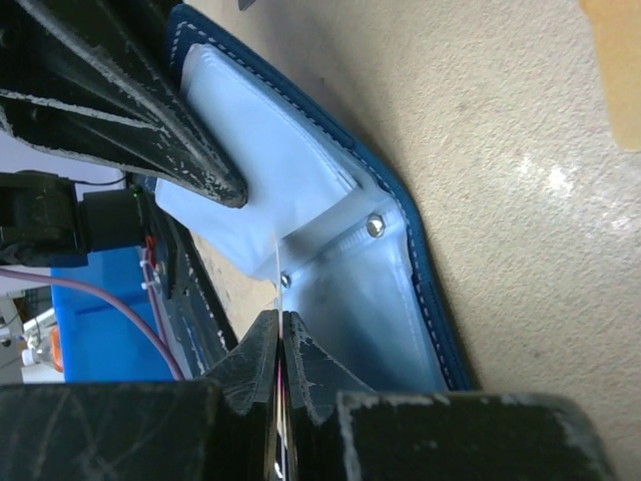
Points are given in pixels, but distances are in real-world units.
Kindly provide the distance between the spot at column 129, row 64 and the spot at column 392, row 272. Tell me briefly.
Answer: Roughly 0.090m.
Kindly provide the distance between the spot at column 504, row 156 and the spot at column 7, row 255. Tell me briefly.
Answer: Roughly 0.417m.
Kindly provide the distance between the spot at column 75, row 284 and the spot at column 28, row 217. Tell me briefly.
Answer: Roughly 0.071m.
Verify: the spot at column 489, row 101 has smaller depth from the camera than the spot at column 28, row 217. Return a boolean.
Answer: True
